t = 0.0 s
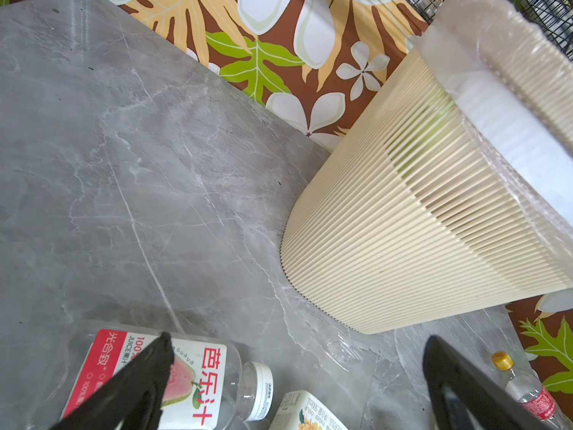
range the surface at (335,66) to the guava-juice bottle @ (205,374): 502 mm
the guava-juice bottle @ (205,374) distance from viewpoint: 198 mm
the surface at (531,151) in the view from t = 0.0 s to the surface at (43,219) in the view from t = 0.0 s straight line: 371 mm
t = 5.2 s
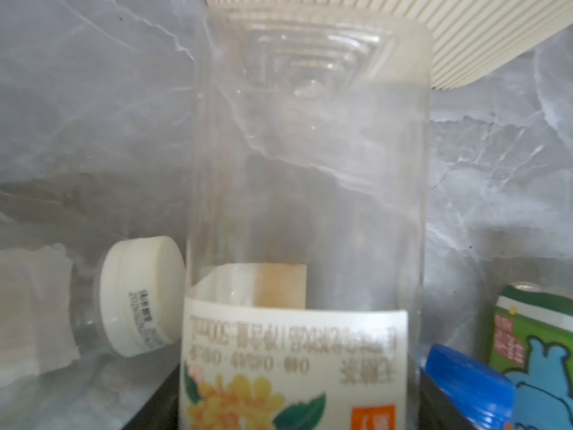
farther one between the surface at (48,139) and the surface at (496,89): the surface at (496,89)
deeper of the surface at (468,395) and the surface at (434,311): the surface at (434,311)
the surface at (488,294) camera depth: 147 mm
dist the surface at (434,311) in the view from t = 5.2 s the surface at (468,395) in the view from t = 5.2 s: 47 mm
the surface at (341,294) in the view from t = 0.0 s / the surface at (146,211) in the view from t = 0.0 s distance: 238 mm
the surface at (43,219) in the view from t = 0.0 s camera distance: 234 mm
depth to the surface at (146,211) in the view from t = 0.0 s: 285 mm
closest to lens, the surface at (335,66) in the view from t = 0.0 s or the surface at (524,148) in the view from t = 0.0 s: the surface at (524,148) in the view from t = 0.0 s
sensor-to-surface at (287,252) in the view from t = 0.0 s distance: 341 mm
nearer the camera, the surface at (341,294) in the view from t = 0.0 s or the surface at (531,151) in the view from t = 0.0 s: the surface at (531,151) in the view from t = 0.0 s
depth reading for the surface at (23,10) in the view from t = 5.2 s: 127 mm
